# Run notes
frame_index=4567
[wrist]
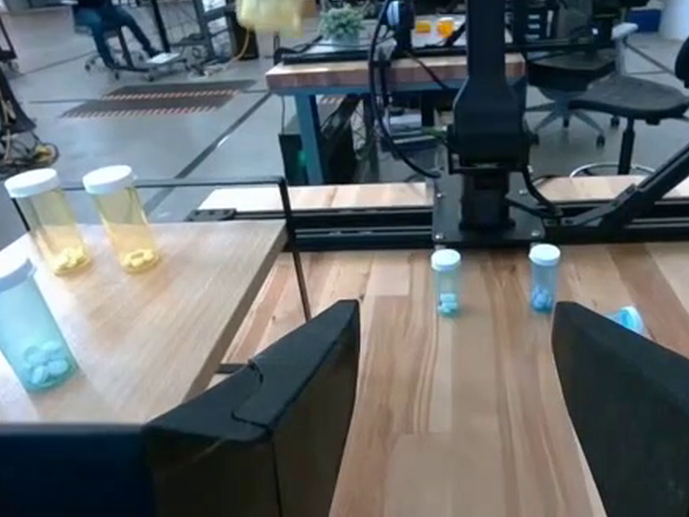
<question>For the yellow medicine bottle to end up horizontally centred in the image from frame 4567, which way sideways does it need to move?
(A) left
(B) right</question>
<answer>(B) right</answer>
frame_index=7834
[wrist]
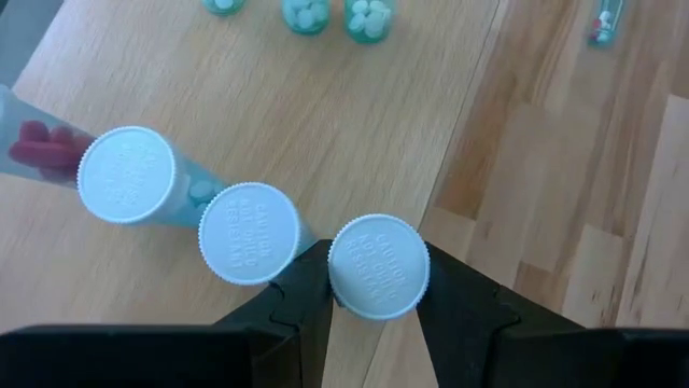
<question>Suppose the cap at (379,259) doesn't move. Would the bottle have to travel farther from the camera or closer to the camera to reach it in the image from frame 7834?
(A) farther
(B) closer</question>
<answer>(B) closer</answer>
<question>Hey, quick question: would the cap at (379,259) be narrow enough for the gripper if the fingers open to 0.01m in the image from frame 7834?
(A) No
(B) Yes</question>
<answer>(A) No</answer>
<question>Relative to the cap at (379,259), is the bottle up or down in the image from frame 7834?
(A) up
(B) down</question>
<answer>(A) up</answer>
